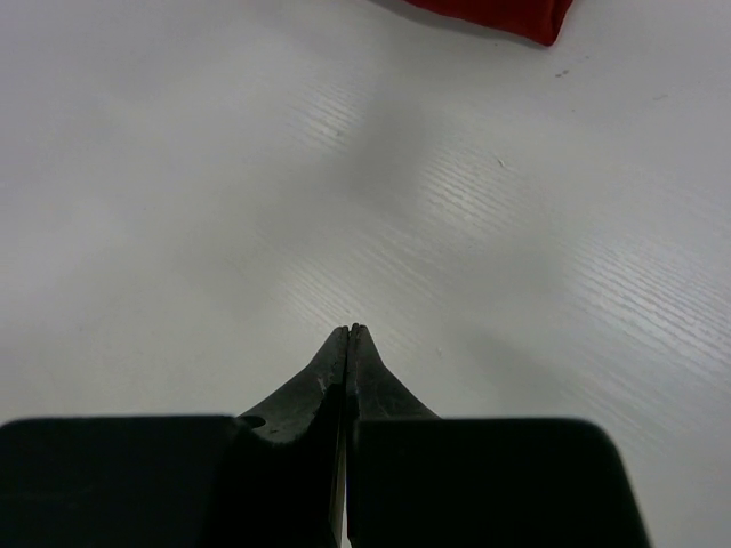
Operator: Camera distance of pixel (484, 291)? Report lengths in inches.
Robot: Pixel (484, 291) sits about 9.3 in away.
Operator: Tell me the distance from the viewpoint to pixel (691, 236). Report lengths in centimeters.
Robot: It's roughly 20.1 cm from the lens.
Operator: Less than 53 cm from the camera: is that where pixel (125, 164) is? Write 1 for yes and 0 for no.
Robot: 1
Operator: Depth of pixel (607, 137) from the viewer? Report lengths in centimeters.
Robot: It's roughly 21.1 cm from the lens.
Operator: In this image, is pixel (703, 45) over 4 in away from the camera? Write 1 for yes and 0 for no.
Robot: 1
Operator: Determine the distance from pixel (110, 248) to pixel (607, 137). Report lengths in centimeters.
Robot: It comes to 33.7 cm.
